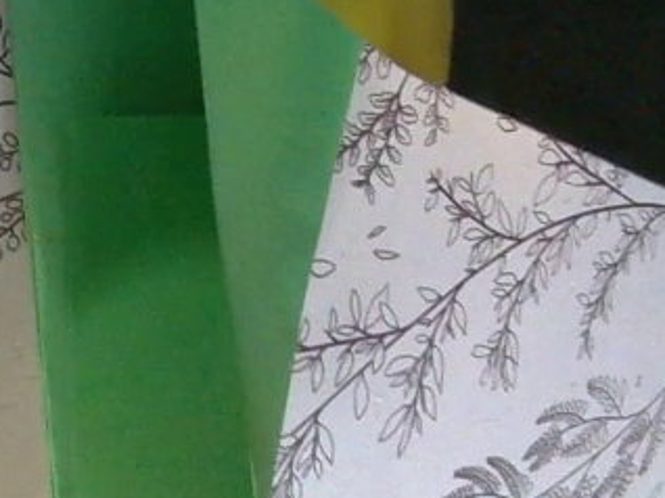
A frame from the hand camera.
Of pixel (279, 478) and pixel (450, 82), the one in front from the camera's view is pixel (450, 82).
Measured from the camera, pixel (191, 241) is 11 centimeters away.
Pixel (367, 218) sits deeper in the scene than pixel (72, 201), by 4 centimeters.
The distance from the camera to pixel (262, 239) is 11 centimeters.
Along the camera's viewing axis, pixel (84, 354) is 10 centimeters out.
